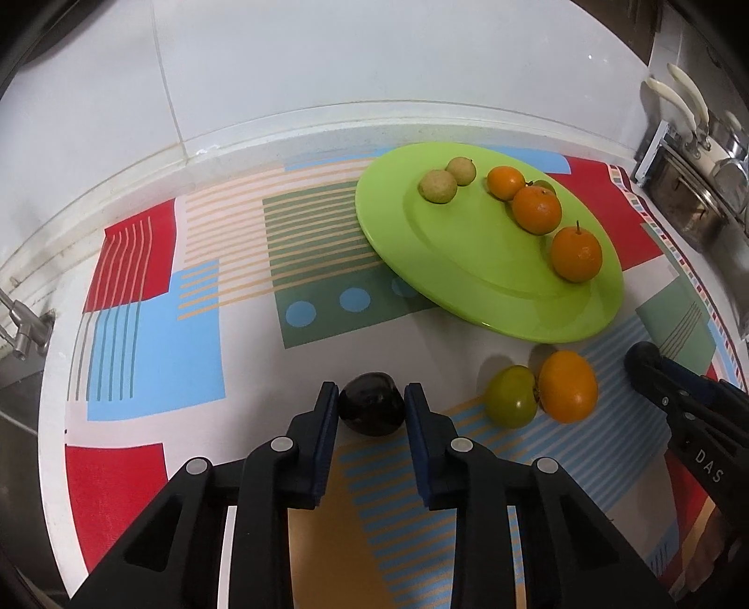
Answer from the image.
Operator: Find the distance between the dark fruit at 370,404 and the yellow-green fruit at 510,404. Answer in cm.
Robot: 6.1cm
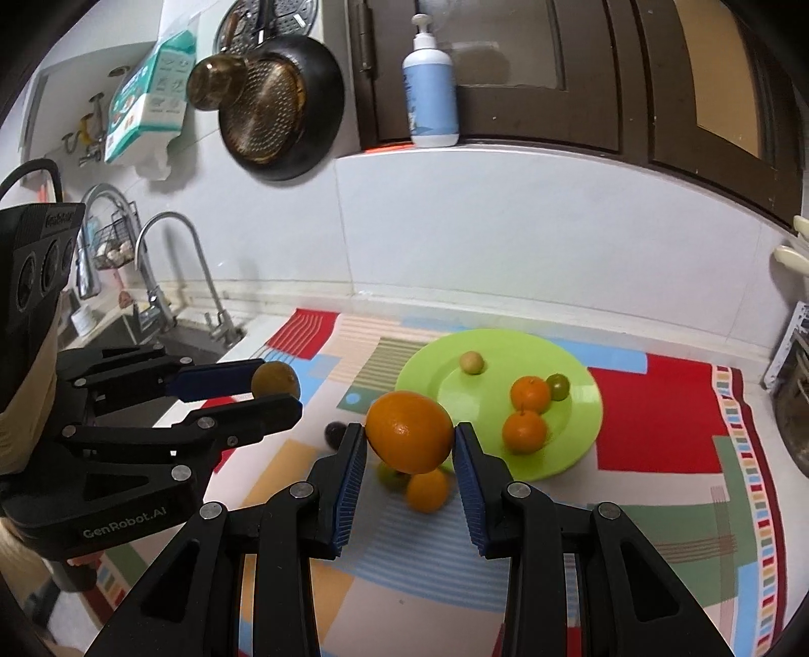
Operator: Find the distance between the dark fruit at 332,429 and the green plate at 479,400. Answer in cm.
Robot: 15.2cm
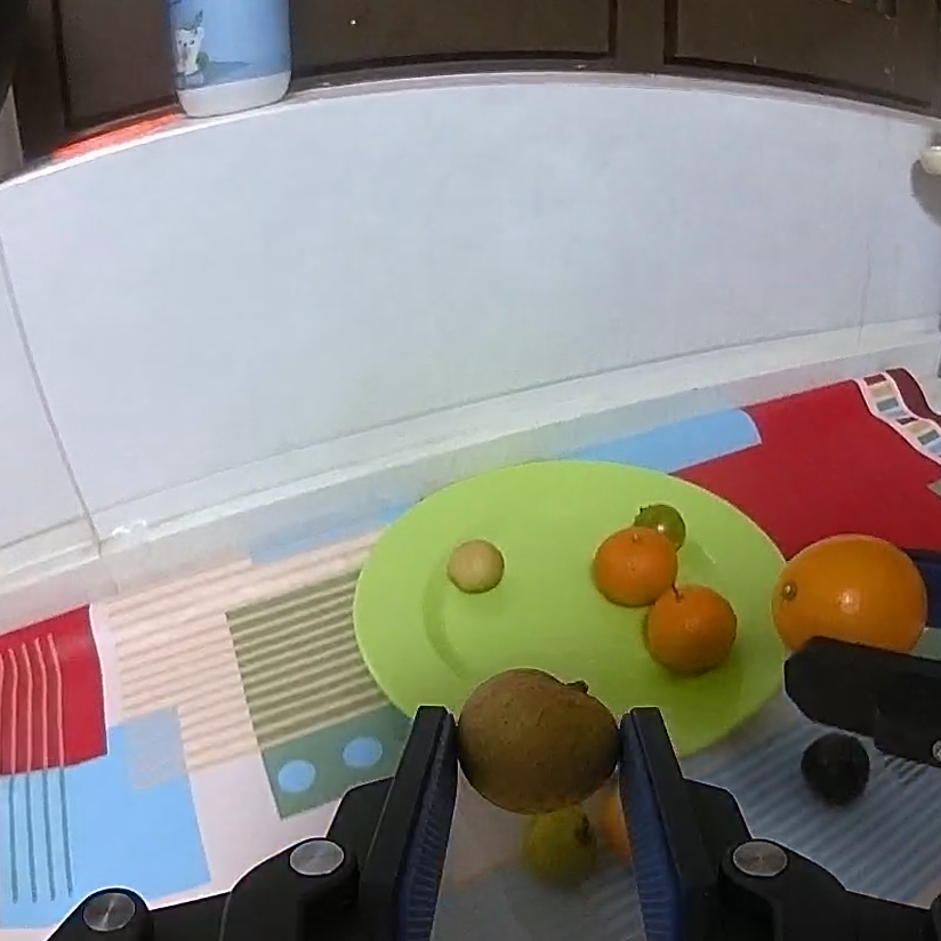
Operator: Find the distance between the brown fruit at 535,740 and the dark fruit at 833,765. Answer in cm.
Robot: 19.3cm
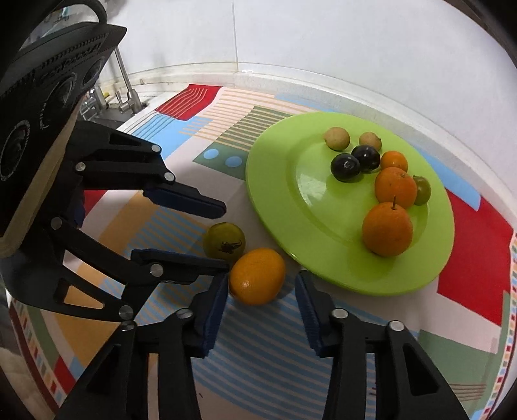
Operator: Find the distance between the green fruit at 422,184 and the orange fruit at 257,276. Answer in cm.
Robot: 17.6cm
